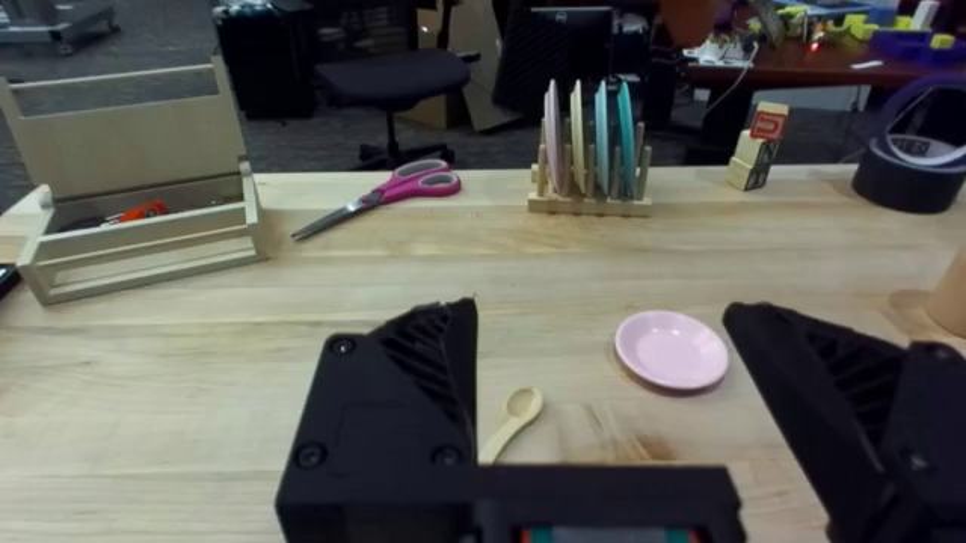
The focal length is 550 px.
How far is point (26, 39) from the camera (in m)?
3.895
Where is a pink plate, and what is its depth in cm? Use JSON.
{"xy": [672, 349], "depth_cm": 40.7}
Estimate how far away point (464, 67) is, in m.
2.034
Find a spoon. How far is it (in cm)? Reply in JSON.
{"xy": [524, 401], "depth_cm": 37.5}
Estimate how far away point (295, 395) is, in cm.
38.0
